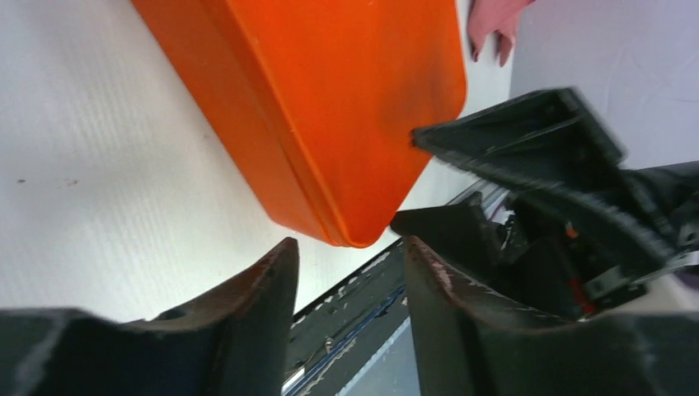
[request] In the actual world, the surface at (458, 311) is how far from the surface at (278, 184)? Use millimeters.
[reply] 141
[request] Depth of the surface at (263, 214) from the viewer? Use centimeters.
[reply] 23.5
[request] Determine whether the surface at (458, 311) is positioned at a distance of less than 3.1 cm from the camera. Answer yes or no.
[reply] no
